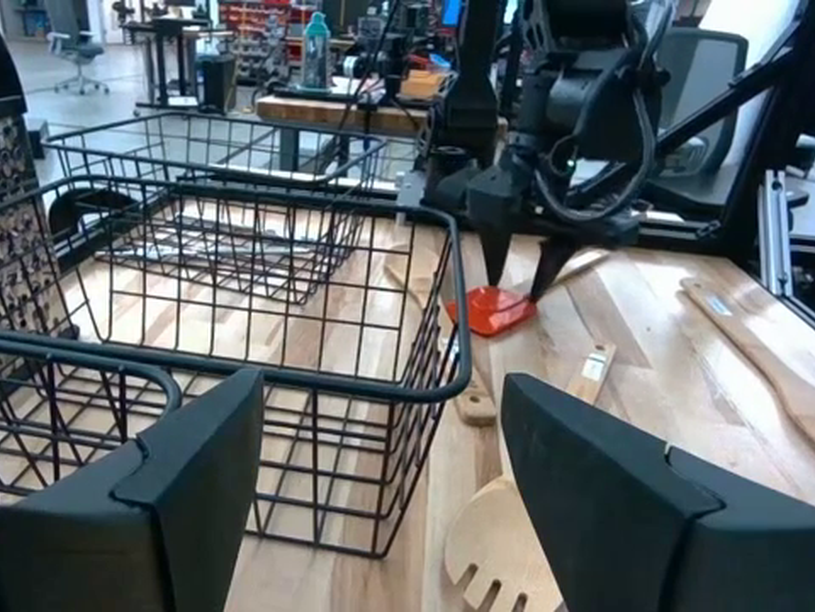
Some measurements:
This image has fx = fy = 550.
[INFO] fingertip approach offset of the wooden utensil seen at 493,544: 5.5 inches
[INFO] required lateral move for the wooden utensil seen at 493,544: Right
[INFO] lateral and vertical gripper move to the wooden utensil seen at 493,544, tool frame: Right by 2.9 inches, down by 6.5 inches
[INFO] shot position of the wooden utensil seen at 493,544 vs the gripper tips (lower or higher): Lower
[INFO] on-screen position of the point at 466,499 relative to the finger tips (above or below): Below
